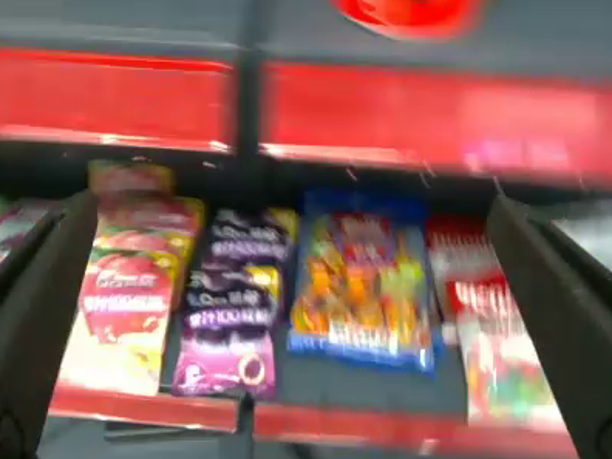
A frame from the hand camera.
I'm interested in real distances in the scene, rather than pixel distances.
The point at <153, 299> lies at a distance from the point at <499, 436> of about forty centimetres.
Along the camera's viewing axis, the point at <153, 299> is fifty-five centimetres out.
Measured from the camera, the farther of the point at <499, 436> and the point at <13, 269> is the point at <499, 436>.
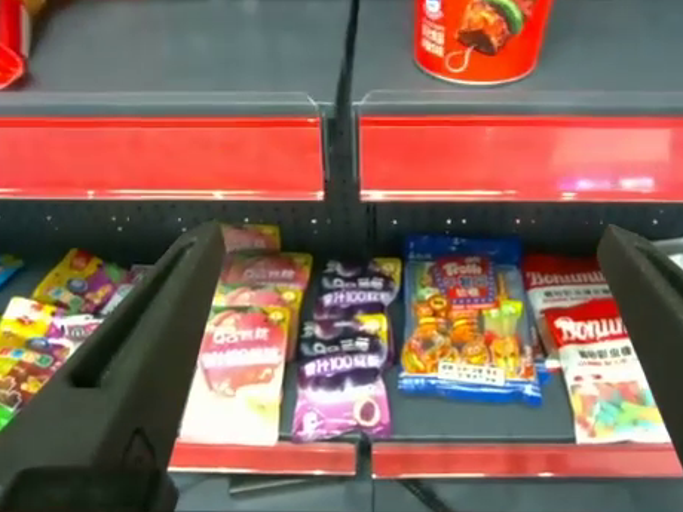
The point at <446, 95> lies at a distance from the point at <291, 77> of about eight centimetres.
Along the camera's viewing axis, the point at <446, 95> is twenty-three centimetres out.
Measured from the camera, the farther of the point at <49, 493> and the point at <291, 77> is the point at <291, 77>.
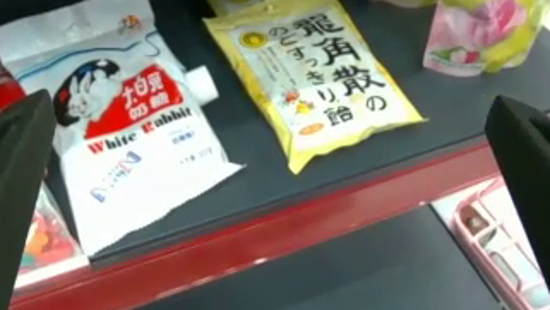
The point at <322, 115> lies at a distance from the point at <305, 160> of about four centimetres.
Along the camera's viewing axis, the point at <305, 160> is forty-six centimetres out.
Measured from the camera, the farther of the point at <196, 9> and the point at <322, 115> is the point at <196, 9>.
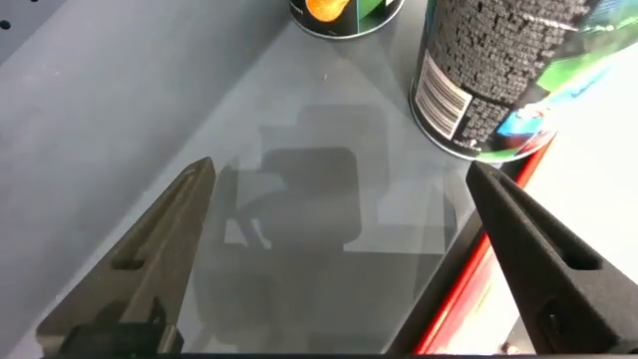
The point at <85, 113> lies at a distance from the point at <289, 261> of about sixteen centimetres.
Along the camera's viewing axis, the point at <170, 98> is nineteen centimetres out.
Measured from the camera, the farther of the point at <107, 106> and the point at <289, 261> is the point at <107, 106>.
